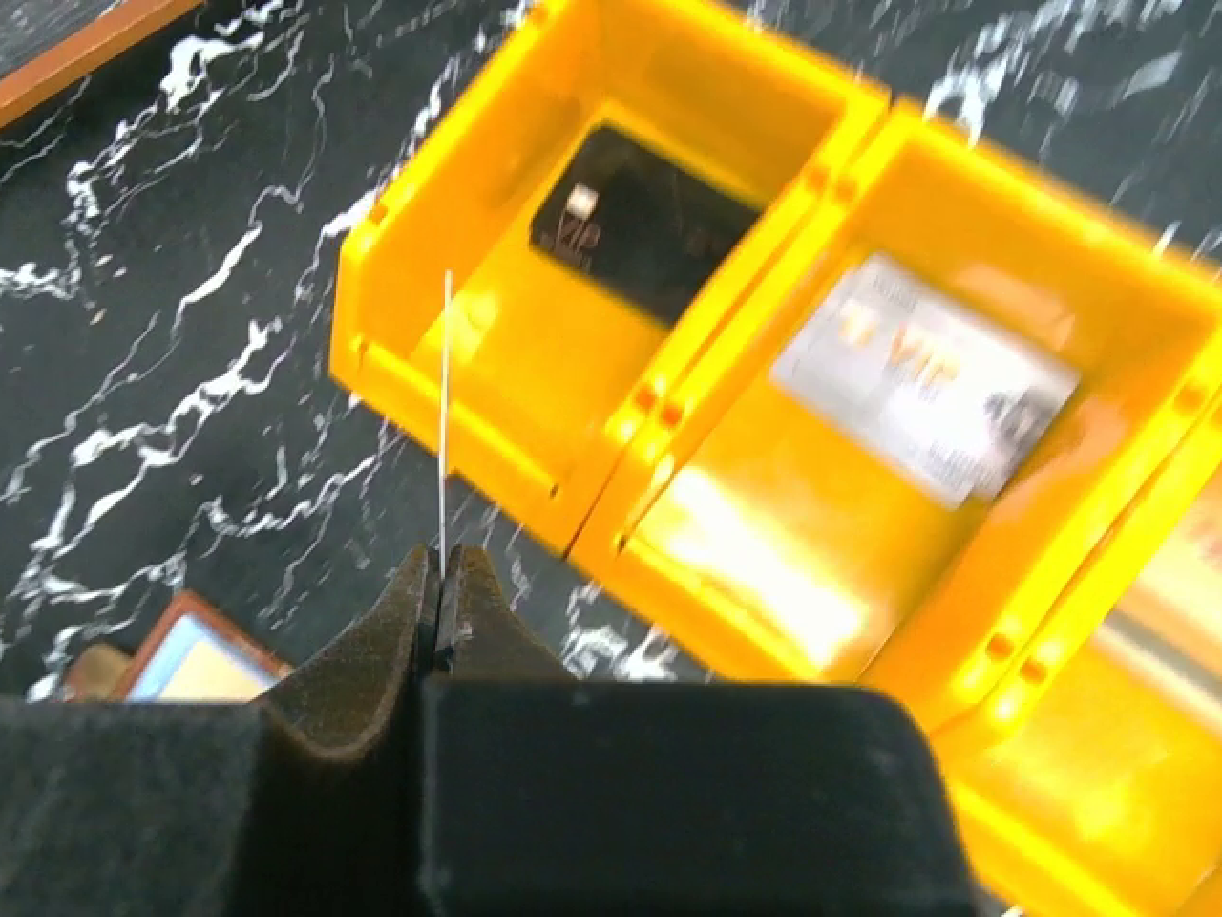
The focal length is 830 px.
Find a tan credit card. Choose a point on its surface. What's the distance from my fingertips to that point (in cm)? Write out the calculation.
Where the fingertips would meet: at (444, 565), depth ~ 14.9 cm
Tan credit card: at (928, 383), depth ~ 30.9 cm
Ahead = object depth - fingertip depth = 30.9 - 14.9 = 16.0 cm
Right of the fingertips ~ 17.3 cm
Down from the fingertips ~ -4.9 cm
Total distance = sqrt(ahead**2 + right**2 + down**2) = sqrt(16.0**2 + 17.3**2 + (-4.9)**2) = 24.1 cm
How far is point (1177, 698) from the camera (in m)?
0.276
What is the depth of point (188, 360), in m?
0.381
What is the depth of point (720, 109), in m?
0.302
